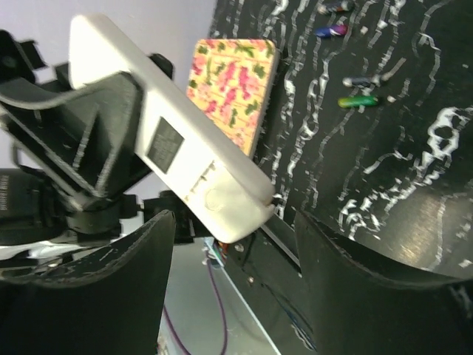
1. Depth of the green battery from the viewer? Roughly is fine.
Roughly 32 centimetres.
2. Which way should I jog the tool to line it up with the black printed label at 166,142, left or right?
Going by the photo, left.
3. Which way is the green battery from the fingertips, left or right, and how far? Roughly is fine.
My estimate is 12 centimetres right.
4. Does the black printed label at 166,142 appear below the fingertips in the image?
No.
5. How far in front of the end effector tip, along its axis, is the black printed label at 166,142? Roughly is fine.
Approx. 3 centimetres.
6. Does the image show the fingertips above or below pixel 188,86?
In the image, the fingertips are below pixel 188,86.
